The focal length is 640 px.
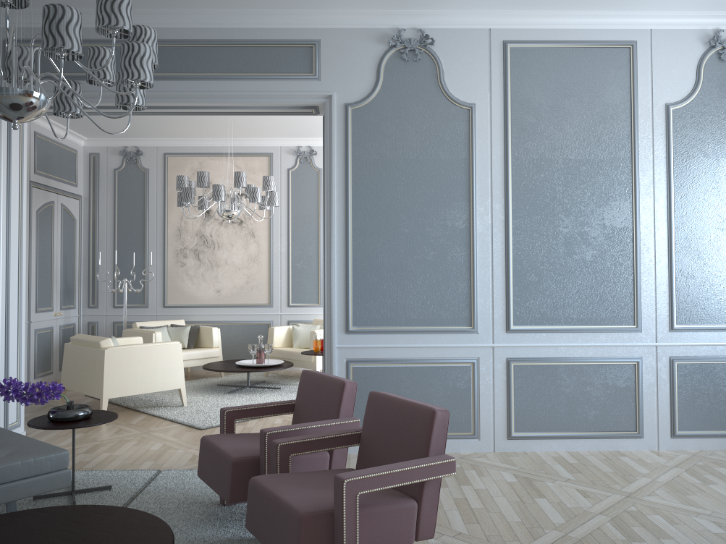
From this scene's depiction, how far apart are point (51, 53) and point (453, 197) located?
8.32ft

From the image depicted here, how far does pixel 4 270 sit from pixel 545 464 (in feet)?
11.5

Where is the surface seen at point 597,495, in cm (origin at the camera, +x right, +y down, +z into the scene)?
(117, 111, 321)

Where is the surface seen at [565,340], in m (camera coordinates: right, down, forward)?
(1.27, 0.43, 4.02)

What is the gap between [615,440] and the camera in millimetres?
4017

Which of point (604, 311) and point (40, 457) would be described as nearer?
point (40, 457)

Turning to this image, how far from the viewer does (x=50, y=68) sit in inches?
157

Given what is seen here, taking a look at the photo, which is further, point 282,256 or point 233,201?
point 282,256

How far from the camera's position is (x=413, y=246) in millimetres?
4007

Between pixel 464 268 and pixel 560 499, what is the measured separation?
1.46 meters

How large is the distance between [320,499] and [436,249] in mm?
2169

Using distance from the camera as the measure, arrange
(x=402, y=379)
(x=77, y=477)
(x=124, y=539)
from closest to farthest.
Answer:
(x=124, y=539)
(x=77, y=477)
(x=402, y=379)

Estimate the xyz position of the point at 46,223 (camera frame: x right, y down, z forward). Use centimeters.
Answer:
(-331, -51, 673)

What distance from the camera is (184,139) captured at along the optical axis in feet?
24.8

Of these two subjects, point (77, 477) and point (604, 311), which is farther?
point (604, 311)

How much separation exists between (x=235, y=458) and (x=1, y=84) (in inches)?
64.6

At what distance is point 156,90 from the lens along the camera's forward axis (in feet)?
13.1

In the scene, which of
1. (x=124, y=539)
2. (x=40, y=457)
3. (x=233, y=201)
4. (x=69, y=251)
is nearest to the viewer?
(x=124, y=539)

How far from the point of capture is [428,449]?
88.2 inches

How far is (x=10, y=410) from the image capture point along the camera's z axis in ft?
13.5

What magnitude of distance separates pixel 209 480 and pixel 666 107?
136 inches

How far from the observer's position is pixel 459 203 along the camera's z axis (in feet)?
13.2

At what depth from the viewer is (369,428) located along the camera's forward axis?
2.56 metres
